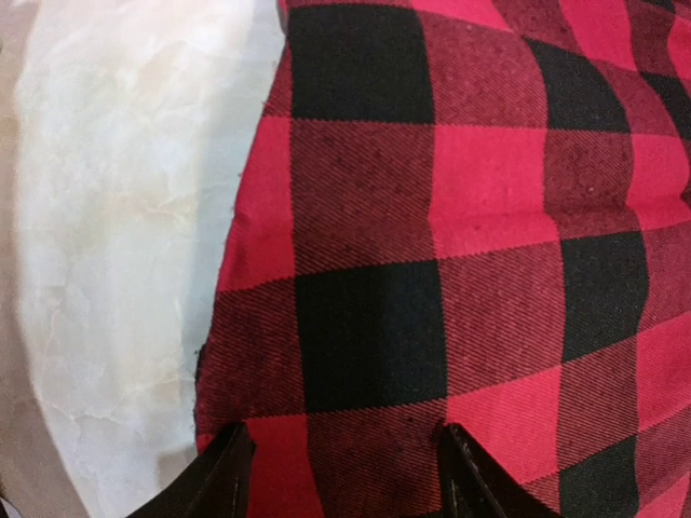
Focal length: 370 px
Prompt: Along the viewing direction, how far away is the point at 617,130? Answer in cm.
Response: The range from the camera to the point at 617,130 is 9.9 cm.

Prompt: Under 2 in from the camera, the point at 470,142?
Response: No.

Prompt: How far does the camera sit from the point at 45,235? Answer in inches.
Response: The depth of the point at 45,235 is 3.9 in.

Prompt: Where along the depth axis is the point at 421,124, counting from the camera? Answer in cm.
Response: The point at 421,124 lies at roughly 8.9 cm from the camera.

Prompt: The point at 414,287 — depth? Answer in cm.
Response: The camera is separated from the point at 414,287 by 9.3 cm.

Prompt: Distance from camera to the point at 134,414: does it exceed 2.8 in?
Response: Yes.

